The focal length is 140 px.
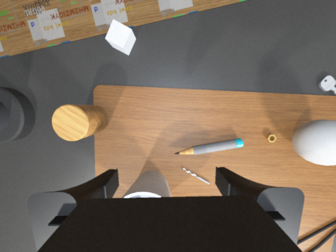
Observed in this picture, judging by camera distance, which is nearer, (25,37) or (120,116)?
(120,116)

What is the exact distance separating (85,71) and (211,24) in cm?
21.4

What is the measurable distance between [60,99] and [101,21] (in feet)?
2.87

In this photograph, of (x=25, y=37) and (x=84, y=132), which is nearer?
(x=84, y=132)

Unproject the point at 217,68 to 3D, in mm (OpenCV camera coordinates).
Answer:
(80, -93, 225)

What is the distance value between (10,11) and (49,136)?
1.18 m

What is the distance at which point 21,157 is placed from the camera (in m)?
0.24

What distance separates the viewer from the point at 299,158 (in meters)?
0.24

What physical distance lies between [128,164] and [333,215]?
391mm

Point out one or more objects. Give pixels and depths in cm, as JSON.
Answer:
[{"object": "ball", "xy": [316, 142], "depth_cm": 18.6}, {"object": "marker", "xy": [213, 147], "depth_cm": 22.6}, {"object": "block", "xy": [120, 37], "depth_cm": 19.3}, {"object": "key", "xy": [328, 84], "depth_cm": 22.3}, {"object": "cylinder", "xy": [78, 120], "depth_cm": 17.3}, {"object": "nut", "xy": [272, 138], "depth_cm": 23.6}]

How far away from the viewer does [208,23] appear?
21.6 cm

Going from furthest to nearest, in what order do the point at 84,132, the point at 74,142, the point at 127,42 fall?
the point at 74,142 > the point at 127,42 > the point at 84,132

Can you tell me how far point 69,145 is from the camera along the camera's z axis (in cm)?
24.2

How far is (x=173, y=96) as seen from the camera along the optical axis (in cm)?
23.0

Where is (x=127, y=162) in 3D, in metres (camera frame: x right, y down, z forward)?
(-0.071, 0.063, 0.245)

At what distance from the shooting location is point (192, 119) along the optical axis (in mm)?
235

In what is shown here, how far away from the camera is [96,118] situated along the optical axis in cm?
19.4

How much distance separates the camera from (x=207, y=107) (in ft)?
0.76
